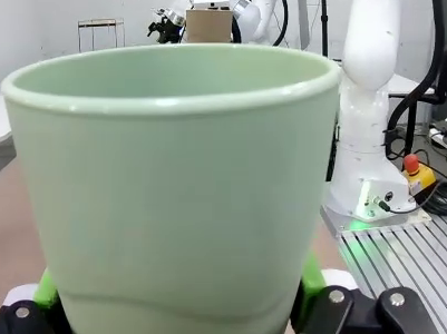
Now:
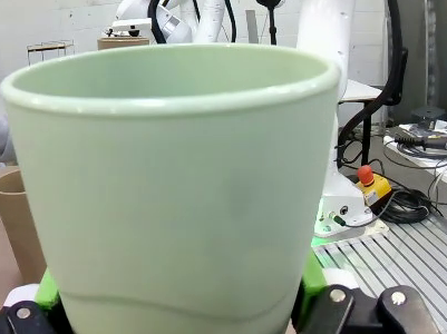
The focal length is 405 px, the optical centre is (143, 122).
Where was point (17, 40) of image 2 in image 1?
[67, 17]
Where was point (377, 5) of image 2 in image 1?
[425, 1]
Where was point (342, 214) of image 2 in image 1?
[387, 200]
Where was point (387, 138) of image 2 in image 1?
[433, 130]
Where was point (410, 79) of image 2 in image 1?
out of view
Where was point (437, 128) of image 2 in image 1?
out of view
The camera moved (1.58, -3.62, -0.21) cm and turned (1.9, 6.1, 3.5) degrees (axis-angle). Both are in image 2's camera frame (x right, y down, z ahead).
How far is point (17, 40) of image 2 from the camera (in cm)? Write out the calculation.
In image 1: (67, 17)
Lens distortion: too large to triangulate
Depth ≈ 352.5 cm
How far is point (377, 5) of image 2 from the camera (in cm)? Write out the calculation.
In image 1: (425, 1)
Lens distortion: too large to triangulate
Depth ≈ 349.2 cm
